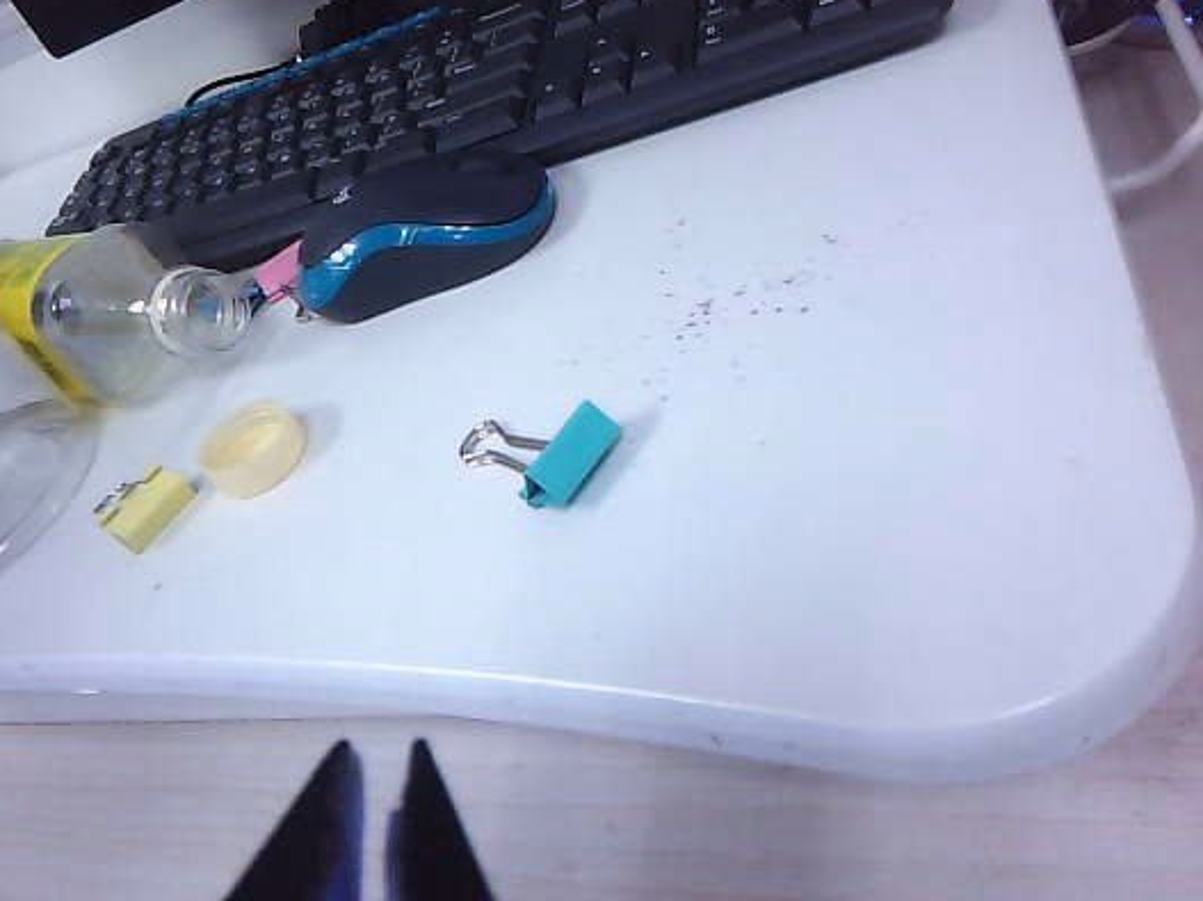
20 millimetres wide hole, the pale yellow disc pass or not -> No
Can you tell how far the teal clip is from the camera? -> Approx. 246 millimetres
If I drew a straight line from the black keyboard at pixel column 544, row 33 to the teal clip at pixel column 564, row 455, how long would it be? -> Approx. 237 millimetres
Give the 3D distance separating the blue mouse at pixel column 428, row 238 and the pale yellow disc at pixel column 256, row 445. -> Approx. 87 millimetres
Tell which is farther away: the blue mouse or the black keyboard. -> The black keyboard
